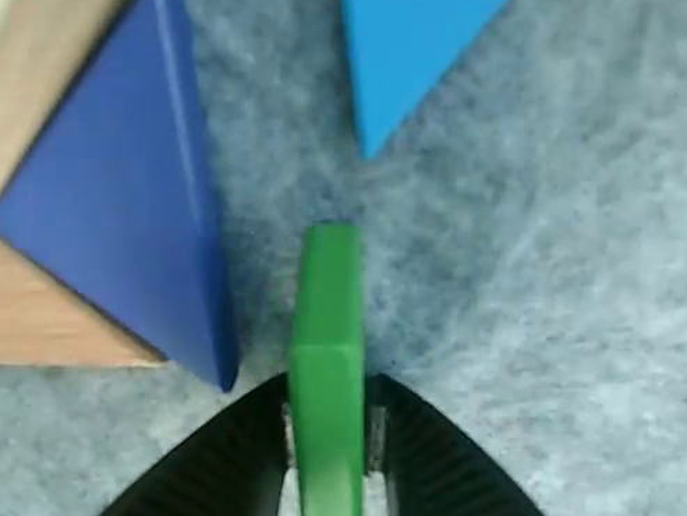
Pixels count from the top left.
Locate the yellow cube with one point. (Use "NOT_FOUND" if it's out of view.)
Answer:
NOT_FOUND
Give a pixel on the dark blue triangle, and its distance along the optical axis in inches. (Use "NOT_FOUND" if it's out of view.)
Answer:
109,201, 3.8 inches
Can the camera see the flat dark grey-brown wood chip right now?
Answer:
No
